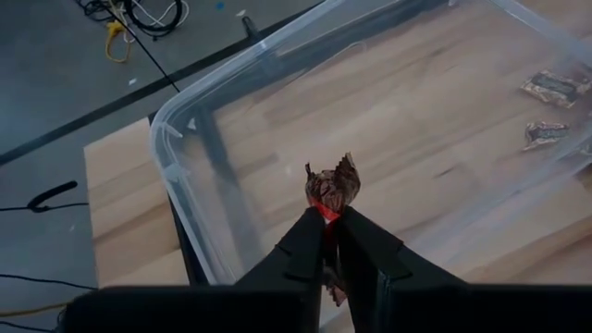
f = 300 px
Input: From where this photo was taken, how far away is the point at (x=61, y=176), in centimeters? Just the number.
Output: 151.9
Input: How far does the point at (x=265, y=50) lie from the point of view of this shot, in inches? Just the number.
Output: 8.8
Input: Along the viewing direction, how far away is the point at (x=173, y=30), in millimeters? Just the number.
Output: 1764
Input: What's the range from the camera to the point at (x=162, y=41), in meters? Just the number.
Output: 1.752
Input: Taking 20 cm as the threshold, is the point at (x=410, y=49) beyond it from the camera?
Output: Yes.
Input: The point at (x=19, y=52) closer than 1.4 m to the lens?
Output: No.
